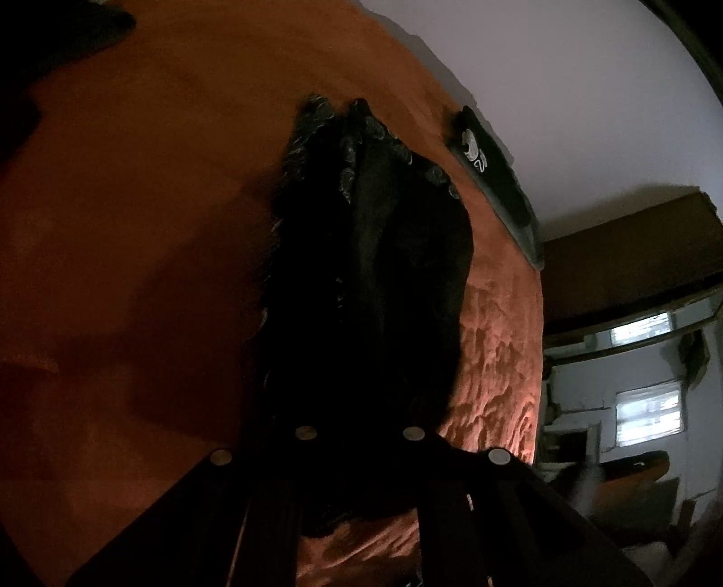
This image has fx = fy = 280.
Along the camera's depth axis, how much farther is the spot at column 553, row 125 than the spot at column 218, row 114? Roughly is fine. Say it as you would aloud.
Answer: Fifty-eight centimetres.
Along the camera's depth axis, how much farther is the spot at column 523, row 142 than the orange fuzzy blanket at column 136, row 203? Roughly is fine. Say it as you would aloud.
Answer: Seventy-seven centimetres.
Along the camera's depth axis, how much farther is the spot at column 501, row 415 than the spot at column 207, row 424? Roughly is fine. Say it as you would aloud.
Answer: Thirty centimetres.
